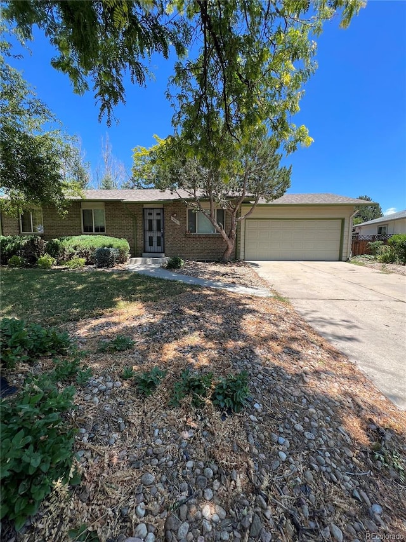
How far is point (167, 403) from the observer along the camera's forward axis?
1973mm

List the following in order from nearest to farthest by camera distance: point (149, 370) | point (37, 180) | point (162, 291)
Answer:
point (149, 370)
point (162, 291)
point (37, 180)

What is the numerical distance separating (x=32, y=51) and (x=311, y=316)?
17.8 ft

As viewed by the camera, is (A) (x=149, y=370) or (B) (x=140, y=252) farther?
(B) (x=140, y=252)

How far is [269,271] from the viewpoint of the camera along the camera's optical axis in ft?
32.2

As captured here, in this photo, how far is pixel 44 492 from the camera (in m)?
1.12

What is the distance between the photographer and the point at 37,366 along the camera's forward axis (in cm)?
222

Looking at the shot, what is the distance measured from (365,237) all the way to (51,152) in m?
18.7

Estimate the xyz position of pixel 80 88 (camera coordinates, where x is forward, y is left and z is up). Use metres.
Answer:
(2.99, 1.49, 2.23)

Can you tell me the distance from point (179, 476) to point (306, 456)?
844 millimetres

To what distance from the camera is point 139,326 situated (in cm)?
357

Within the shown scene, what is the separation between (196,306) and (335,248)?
37.5 feet

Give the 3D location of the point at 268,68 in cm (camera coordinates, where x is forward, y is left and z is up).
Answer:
(363, -97, 298)

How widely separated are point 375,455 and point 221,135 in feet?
15.0

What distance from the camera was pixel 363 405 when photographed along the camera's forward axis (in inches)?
86.9

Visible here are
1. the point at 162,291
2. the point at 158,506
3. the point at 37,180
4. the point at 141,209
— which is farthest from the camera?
the point at 141,209

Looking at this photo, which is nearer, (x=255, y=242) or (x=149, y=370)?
(x=149, y=370)

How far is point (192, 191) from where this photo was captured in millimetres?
13156

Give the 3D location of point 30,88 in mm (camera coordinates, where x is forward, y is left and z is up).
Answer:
(6996, 4908, 5189)

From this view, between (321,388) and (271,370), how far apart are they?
0.49m

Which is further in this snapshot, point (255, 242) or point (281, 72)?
point (255, 242)

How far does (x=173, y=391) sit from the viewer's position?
2115 mm

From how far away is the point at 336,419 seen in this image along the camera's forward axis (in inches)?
78.3
